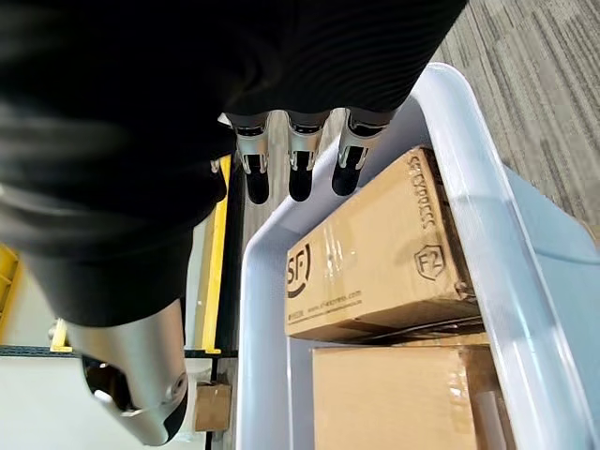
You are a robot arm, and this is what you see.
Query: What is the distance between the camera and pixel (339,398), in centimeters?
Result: Somewhere near 32.2 centimeters.
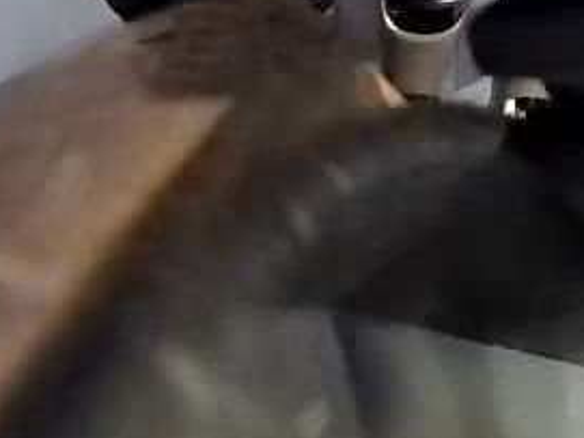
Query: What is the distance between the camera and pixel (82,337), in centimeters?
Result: Somewhere near 11.3 centimeters.
